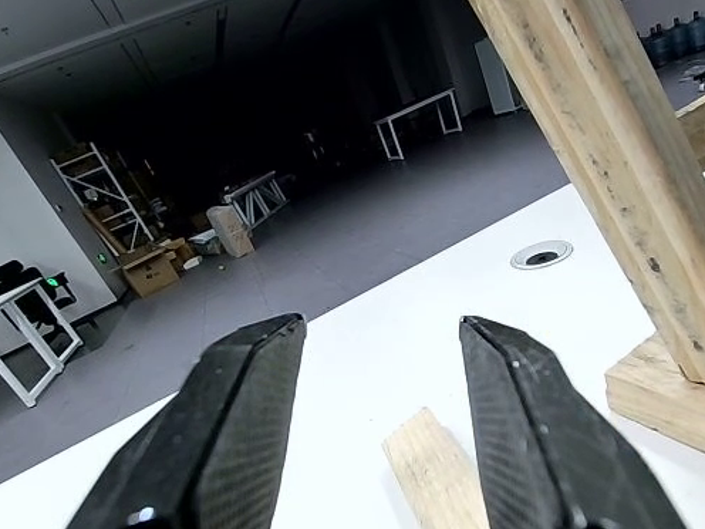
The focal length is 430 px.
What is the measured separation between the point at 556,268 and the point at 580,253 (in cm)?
2.8

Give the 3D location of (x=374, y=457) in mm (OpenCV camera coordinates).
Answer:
(14, 120, 257)

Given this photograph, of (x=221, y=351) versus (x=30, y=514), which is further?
(x=30, y=514)

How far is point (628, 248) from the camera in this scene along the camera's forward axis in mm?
159

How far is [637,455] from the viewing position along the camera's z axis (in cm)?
5.1

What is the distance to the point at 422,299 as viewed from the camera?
0.429 meters

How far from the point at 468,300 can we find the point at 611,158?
25.6 centimetres

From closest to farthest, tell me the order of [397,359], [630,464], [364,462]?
[630,464] → [364,462] → [397,359]

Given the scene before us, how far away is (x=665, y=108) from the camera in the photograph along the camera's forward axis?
0.134 metres

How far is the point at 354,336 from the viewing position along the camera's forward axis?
41.6 cm

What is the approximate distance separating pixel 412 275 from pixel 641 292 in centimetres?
33.3

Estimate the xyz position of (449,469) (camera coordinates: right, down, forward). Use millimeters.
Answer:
(47, 99, 196)

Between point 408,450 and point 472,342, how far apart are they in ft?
0.528

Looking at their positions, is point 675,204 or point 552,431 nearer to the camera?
point 552,431

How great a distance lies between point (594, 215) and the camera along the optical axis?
16.4 centimetres

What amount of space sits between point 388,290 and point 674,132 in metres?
0.361

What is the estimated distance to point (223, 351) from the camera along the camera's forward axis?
7.5 cm

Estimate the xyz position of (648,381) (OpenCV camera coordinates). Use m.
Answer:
(0.141, 0.055, 0.188)

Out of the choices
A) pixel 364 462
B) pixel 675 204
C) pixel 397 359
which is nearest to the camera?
pixel 675 204

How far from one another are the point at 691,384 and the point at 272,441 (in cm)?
19.7

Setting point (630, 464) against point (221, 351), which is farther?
point (221, 351)

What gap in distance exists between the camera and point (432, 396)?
286mm

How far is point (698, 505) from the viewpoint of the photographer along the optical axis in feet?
0.501
